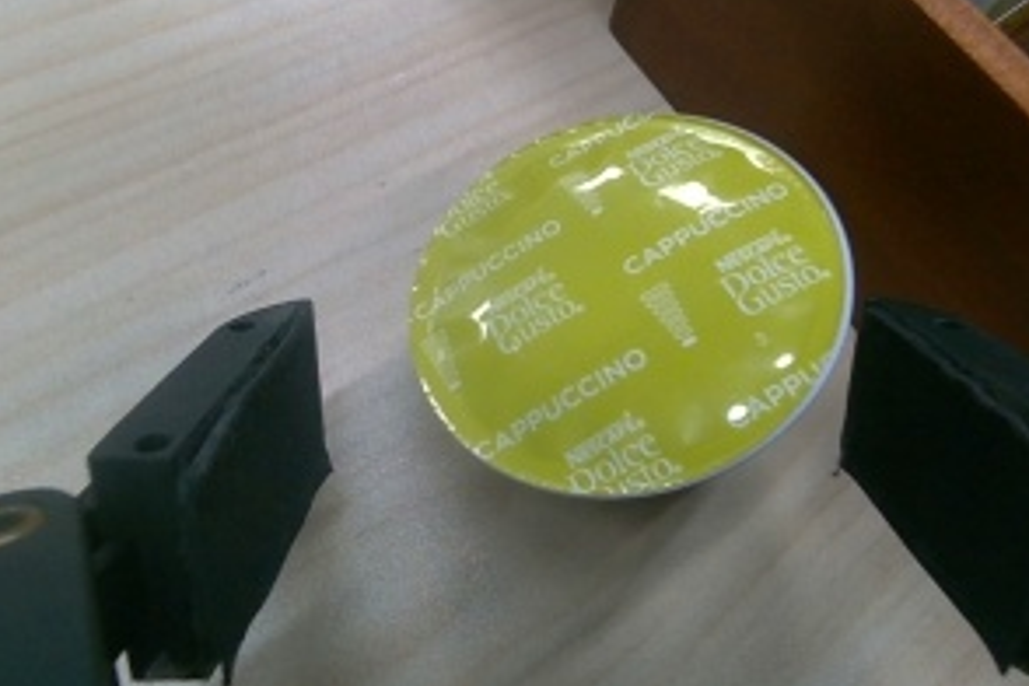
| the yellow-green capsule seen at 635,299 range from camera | 0.08 m. |
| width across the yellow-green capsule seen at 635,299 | 0.05 m. |
